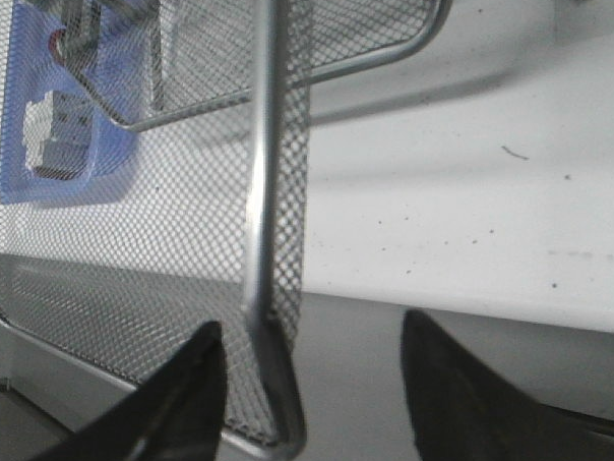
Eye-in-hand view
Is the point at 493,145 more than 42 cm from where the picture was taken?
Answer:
nope
